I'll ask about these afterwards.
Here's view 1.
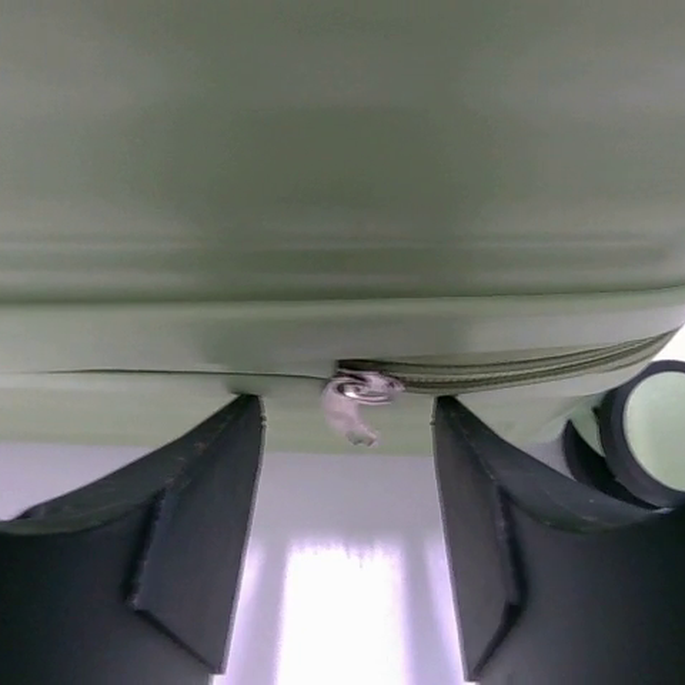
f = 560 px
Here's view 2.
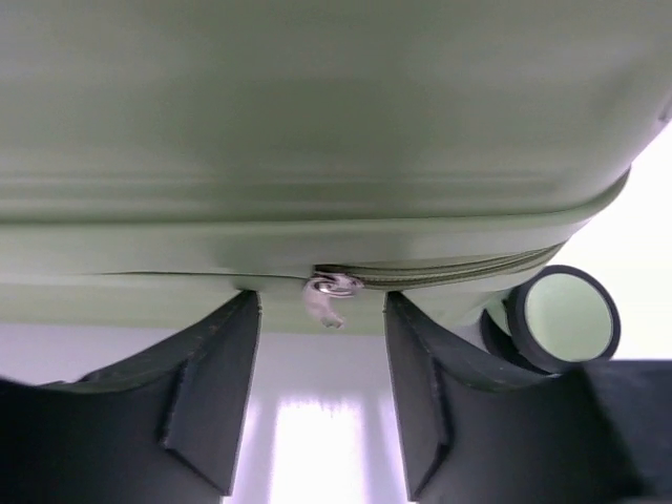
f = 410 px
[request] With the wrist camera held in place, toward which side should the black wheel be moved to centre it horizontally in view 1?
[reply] Left
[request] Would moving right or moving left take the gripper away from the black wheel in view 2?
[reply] Left
